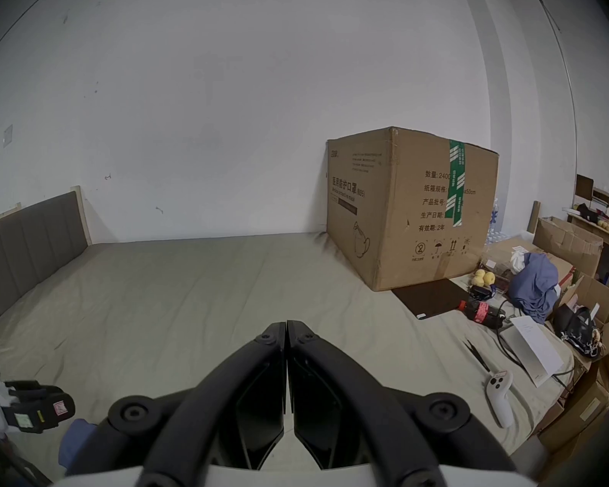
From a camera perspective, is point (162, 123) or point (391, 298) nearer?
point (391, 298)

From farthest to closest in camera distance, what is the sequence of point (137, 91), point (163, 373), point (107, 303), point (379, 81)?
point (379, 81)
point (137, 91)
point (107, 303)
point (163, 373)

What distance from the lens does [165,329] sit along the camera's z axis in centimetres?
45.5

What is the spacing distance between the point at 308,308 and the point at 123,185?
3.789ft

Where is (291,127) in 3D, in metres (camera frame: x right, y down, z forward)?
(-0.061, -0.575, 0.979)

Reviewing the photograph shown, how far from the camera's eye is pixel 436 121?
1095 mm

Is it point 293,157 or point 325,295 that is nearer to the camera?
point 325,295

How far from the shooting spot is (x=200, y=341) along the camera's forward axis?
443 mm

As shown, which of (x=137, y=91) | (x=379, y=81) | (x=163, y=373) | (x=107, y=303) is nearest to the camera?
(x=163, y=373)

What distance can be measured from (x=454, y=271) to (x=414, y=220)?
0.33 m

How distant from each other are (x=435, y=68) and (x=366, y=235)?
131.7 cm

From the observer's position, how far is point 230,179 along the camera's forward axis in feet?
3.34

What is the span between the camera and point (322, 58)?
85.8cm

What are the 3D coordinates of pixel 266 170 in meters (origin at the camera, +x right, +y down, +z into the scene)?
(-0.188, -0.366, 1.039)

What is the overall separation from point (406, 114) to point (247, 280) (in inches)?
48.61

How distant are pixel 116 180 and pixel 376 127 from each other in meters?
1.49

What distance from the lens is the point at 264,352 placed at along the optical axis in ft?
0.26

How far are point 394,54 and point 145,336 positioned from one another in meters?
1.71

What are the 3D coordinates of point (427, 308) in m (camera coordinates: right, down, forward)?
(0.368, 0.197, 0.573)

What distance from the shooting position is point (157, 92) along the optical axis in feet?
2.47

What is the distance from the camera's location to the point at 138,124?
790mm

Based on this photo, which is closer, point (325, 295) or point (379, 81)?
point (325, 295)

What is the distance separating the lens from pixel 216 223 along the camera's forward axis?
1.09 m
